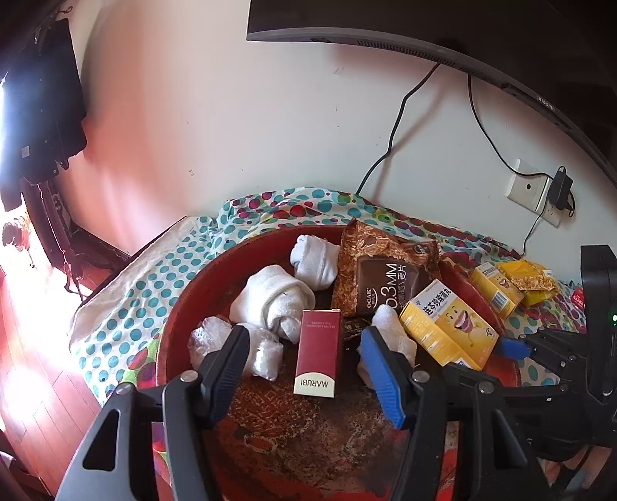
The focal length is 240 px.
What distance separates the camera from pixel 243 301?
0.201 meters

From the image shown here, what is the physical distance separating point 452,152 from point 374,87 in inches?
7.20

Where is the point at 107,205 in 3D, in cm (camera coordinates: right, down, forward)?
(-98.5, -30.5, 84.5)

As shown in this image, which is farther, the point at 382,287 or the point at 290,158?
the point at 290,158

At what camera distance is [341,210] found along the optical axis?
403 mm

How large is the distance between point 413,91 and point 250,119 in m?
0.330

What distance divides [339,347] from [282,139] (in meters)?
0.427

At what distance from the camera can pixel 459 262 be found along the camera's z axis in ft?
1.064

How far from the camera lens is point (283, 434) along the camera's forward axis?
0.141 meters

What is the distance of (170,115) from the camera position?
46.9cm

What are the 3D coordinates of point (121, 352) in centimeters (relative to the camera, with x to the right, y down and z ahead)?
(-31.7, 15.0, 29.8)

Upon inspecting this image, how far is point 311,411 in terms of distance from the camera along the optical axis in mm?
158

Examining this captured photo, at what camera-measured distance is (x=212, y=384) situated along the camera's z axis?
69 mm

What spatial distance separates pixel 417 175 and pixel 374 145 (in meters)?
0.098

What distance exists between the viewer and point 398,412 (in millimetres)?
62

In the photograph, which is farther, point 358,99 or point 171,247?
point 171,247

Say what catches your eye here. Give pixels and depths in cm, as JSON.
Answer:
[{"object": "maroon box", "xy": [318, 352], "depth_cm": 15.6}]
